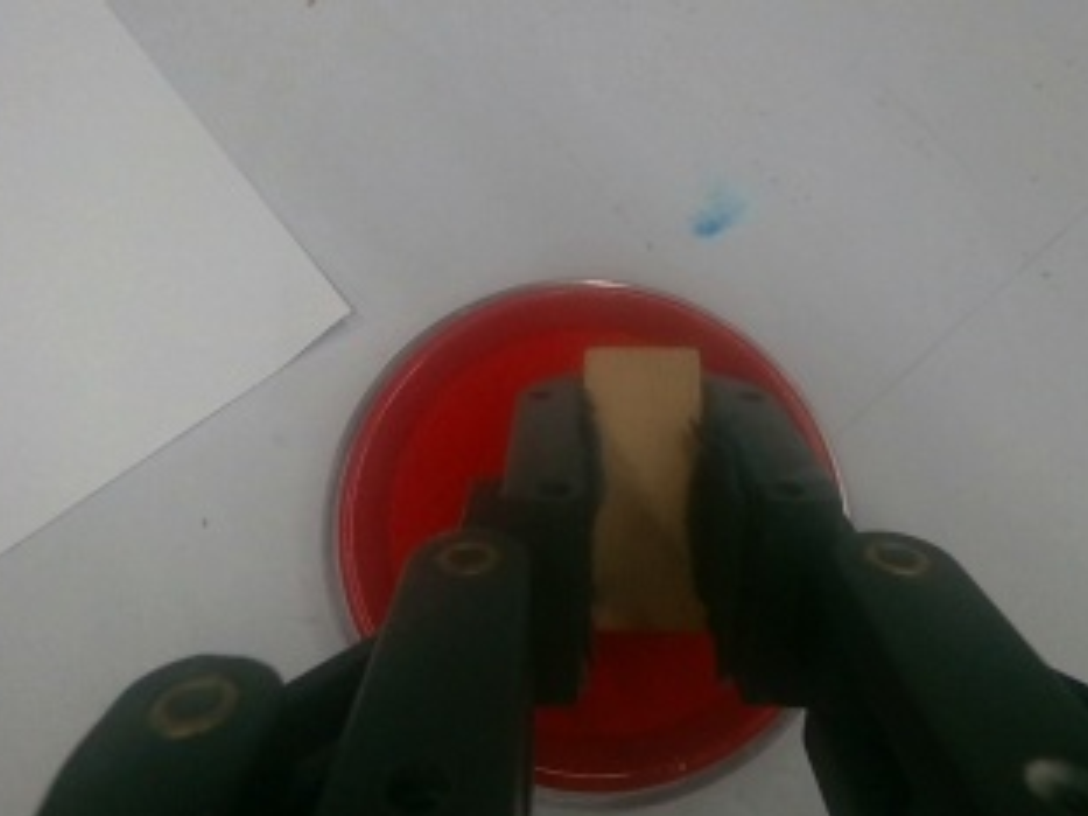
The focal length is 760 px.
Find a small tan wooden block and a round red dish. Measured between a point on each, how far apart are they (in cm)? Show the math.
Small tan wooden block: pixel (641, 379), depth ≈ 9.7 cm
Round red dish: pixel (662, 723), depth ≈ 10.6 cm
Gap in the image plane ≈ 4.7 cm
Depth gap = 10.6 - 9.7 = 0.9 cm
Total distance = sqrt(gap in the image plane^2 + depth gap^2) = sqrt(4.7^2 + 0.9^2) = 4.8 cm
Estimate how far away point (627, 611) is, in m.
0.094
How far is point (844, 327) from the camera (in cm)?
14.3
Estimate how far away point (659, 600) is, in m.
0.095
